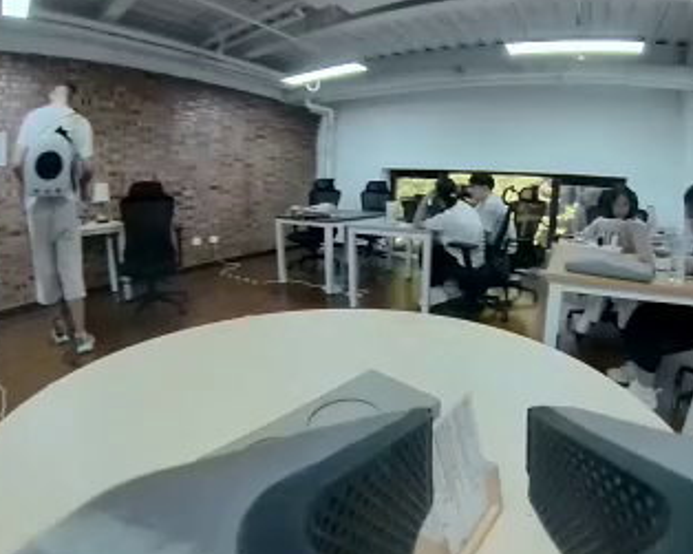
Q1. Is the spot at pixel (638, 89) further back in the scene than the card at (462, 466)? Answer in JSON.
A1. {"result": true}

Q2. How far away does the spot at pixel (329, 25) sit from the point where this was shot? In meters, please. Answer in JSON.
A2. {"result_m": 2.721}

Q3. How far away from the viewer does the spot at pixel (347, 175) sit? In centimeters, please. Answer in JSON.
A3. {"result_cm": 489.0}

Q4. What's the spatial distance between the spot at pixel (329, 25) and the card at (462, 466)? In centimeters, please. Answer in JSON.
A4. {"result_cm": 351.2}

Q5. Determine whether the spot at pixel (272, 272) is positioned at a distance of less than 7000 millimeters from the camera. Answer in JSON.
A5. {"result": true}

